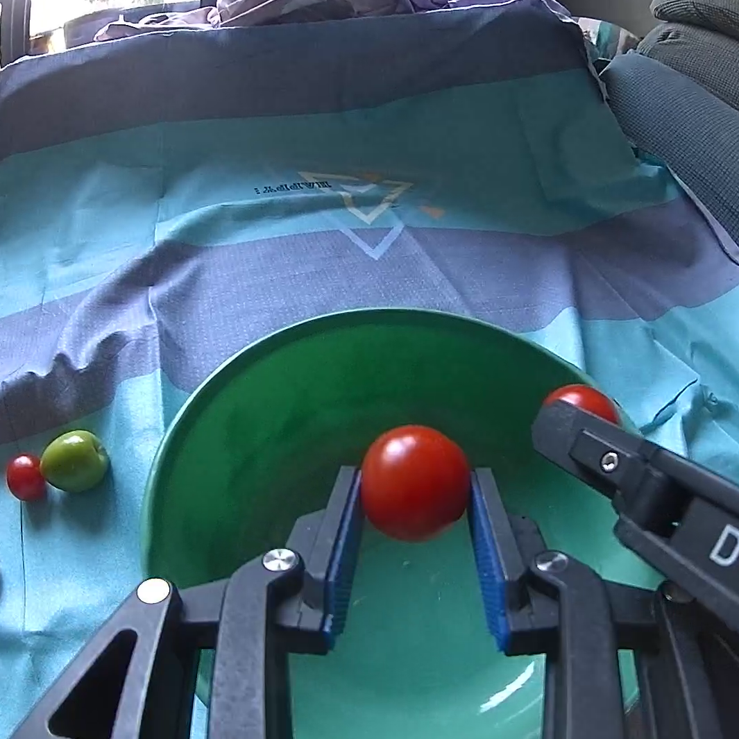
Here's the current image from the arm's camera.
- When painting this scene from back to front, would the red tomato @ column 413, row 470 be painted after the green fruit @ column 73, row 463?
- yes
- If someone denied that the red tomato @ column 413, row 470 is farther from the camera than the green fruit @ column 73, row 463, would they be wrong or right?
- right
- After a 180-degree roll of the camera about its lens axis, is the green fruit @ column 73, row 463 pictured to the left or right of the red tomato @ column 413, row 470?
- right
- If a cloth were dragged sideways across the view toward the right, which would be the final one it met, the green fruit @ column 73, row 463 or the red tomato @ column 413, row 470?
- the red tomato
